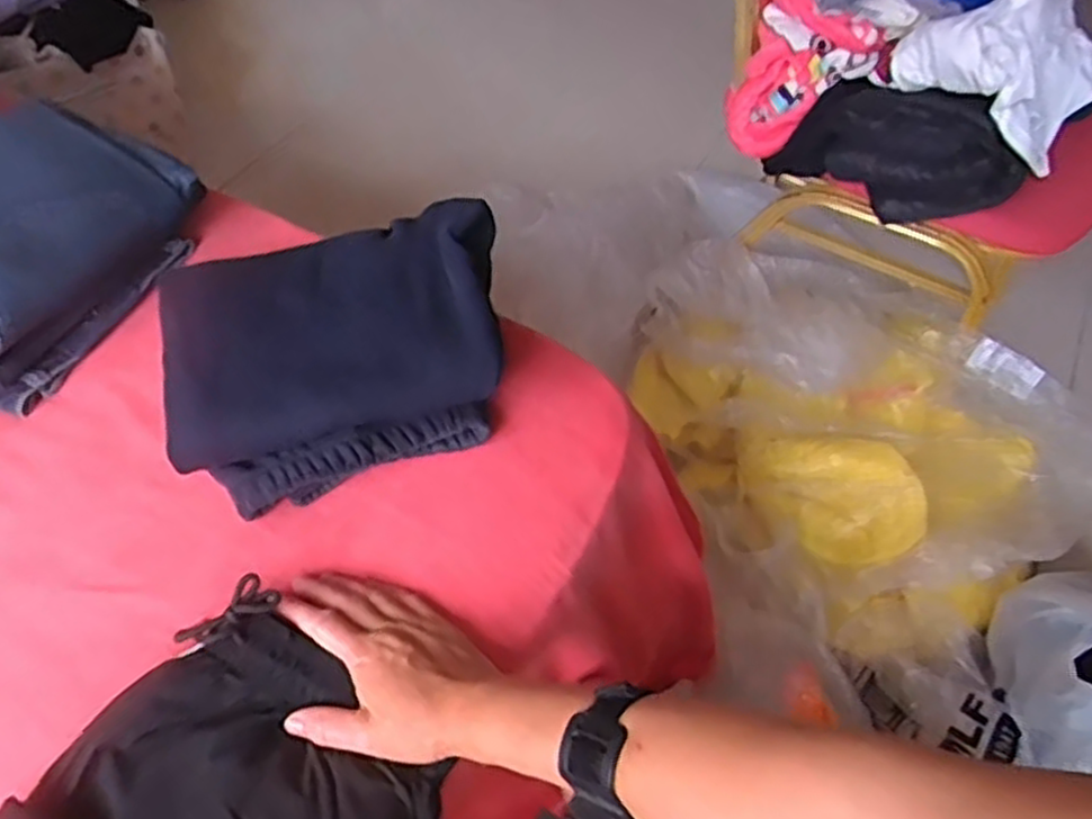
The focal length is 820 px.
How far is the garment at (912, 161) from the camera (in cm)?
102.5
